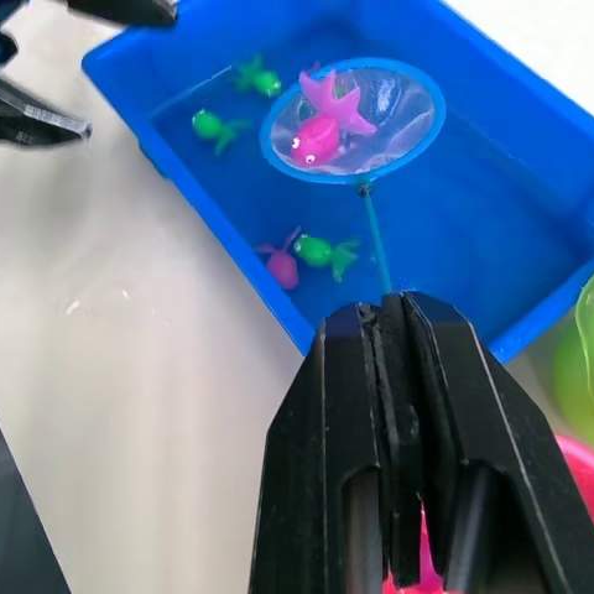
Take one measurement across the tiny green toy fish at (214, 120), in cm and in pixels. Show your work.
True span ≈ 2.8 cm
Edge pixels: (204, 110), (234, 140)
Apparent span = √((234 - 204)² + (140 - 110)²) = 42 px
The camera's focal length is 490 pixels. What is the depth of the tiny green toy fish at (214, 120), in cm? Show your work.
Distance from the camera = focal length × true span / apparent span = 490 × 2.8 / 42 = 32.7 cm
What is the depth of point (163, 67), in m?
0.32
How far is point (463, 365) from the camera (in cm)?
6.7
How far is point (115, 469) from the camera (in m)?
0.27
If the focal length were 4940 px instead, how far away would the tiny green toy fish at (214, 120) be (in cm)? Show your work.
Distance from the camera = focal length × true span / apparent span = 4940 × 2.8 / 42 = 329.3 cm
